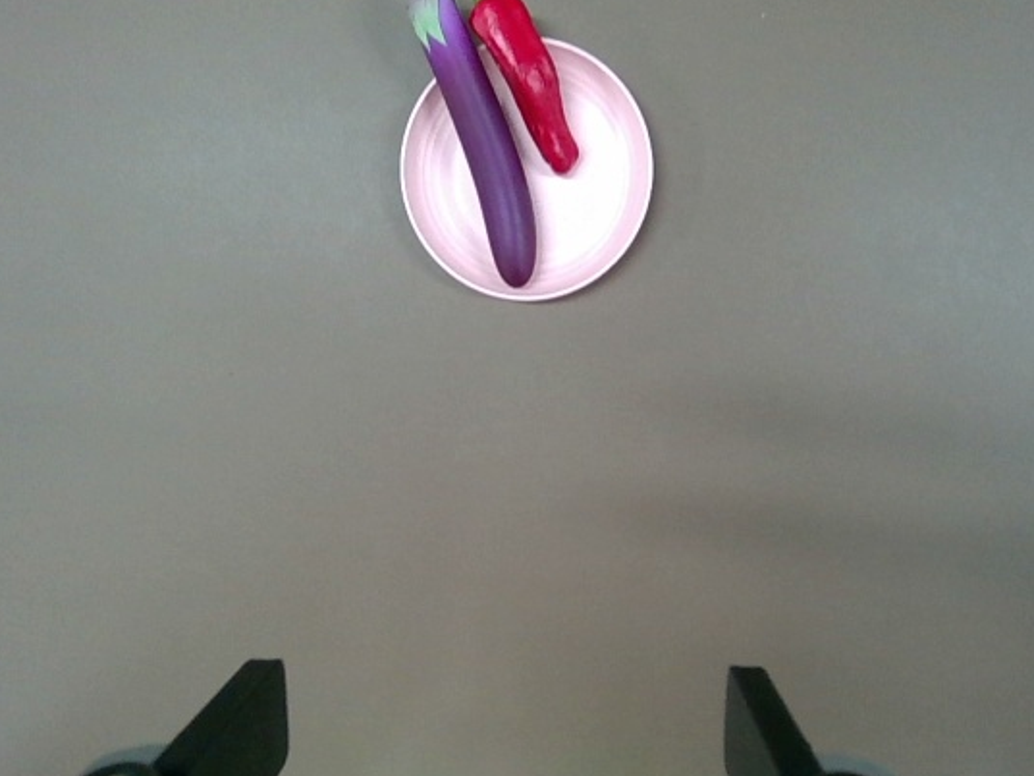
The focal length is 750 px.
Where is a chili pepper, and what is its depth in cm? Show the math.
Position in the image: (502, 22)
Edges: (501, 67), (543, 43)
Span in pixels = √((543 - 501)² + (67 - 43)²) = 48 px
Actual span ≈ 3.5 cm
Depth = focal length × actual span / span in pixels = 750 × 3.5 / 48 = 54.7 cm
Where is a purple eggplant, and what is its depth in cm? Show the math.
Position in the image: (477, 114)
Edges: (454, 125), (501, 109)
Span in pixels = √((501 - 454)² + (125 - 109)²) = 50 px
Actual span ≈ 3.7 cm
Depth = focal length × actual span / span in pixels = 750 × 3.7 / 50 = 55.5 cm
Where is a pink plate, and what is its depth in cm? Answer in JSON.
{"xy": [593, 207], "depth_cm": 60.4}
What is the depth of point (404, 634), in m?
0.692
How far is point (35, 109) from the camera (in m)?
0.608
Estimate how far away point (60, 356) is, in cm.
64.9
